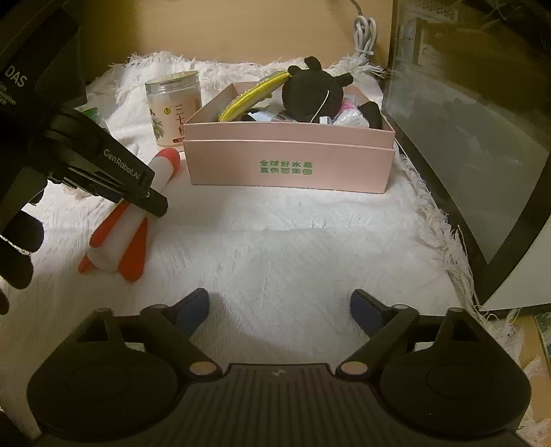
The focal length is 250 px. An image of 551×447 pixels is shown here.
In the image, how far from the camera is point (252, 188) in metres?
0.228

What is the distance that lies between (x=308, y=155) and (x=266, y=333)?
14.5 centimetres

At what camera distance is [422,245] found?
170 millimetres

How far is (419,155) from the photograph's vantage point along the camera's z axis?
0.238m

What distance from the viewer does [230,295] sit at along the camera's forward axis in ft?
0.469

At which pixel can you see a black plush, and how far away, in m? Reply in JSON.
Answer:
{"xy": [315, 94], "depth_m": 0.246}

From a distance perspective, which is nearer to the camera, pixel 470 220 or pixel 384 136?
pixel 470 220

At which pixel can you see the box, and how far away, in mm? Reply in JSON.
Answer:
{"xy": [289, 165], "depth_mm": 215}

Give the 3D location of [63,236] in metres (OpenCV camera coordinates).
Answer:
(-0.201, 0.003, 0.179)

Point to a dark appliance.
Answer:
(482,154)

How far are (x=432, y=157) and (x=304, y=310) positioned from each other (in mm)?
192

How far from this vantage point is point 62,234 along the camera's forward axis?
18.2 cm

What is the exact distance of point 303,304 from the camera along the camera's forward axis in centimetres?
13.9

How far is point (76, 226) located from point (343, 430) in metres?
0.258

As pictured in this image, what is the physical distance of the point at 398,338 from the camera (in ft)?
0.224

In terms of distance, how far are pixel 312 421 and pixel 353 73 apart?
442mm

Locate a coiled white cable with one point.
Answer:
(364, 31)

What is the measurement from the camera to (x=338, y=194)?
0.222 meters

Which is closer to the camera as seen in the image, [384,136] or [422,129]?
[384,136]

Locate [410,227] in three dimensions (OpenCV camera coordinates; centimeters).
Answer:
(10.4, -0.4, 18.5)

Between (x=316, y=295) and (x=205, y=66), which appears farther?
(x=205, y=66)
